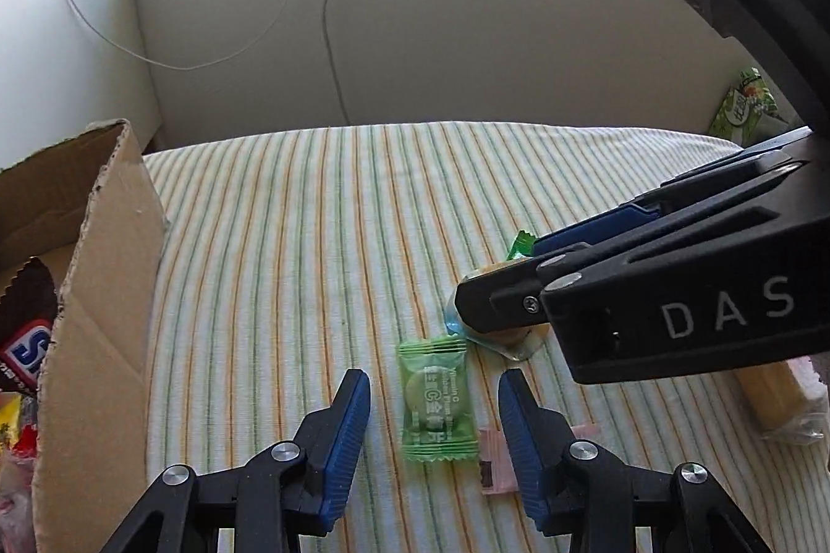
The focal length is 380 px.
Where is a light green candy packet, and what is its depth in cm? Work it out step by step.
Location: (436, 405)
Edge pixels: (403, 403), (470, 400)
Apparent span = sqrt((470 - 403)^2 + (403 - 400)^2) = 67 px
True span ≈ 2.2 cm
Depth = focal length * true span / apparent span = 380 * 2.2 / 67 = 12.5 cm
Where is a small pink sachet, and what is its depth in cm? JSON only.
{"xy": [497, 458], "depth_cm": 11.3}
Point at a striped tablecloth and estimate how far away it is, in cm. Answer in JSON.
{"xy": [318, 217], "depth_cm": 17.2}
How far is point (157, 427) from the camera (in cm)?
10.3
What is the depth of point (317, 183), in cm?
18.5
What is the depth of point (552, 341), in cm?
14.6
